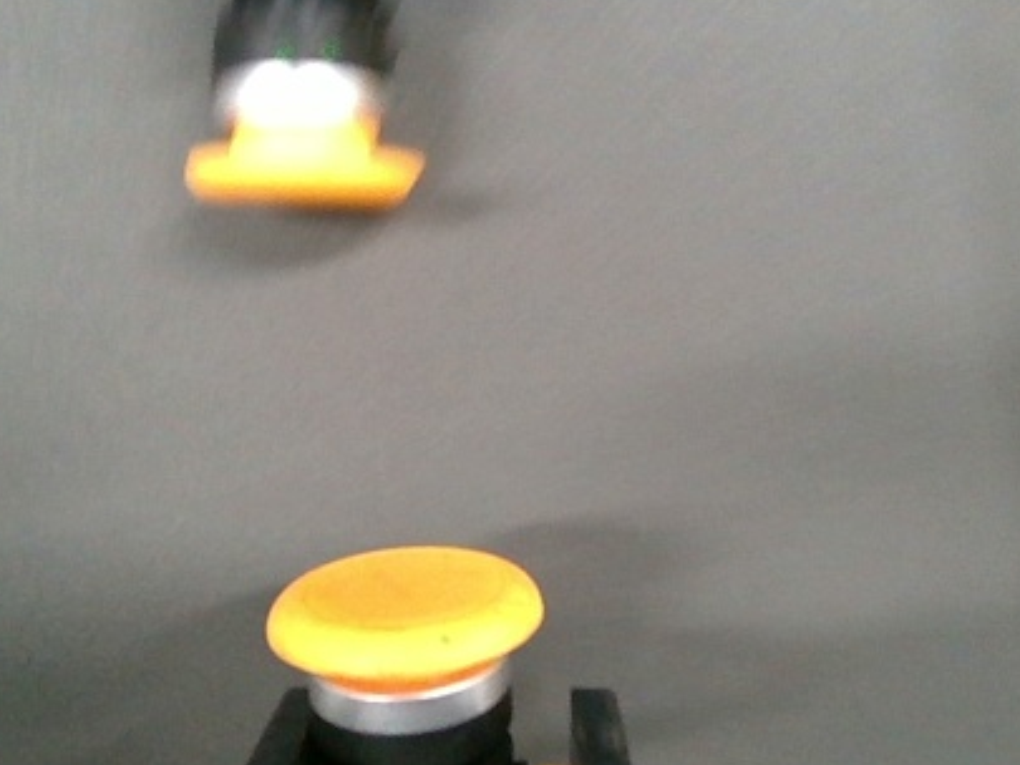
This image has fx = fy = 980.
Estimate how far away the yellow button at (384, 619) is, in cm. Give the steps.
Physical size: about 3.7 cm
Edge pixels: (270, 619), (540, 619)
Apparent size = 540 - 270 = 270 px
Distance = focal length * physical size / apparent size = 980 * 3.7 / 270 = 13.4 cm
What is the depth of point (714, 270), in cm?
19.2
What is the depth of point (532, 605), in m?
0.14
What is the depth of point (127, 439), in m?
0.19
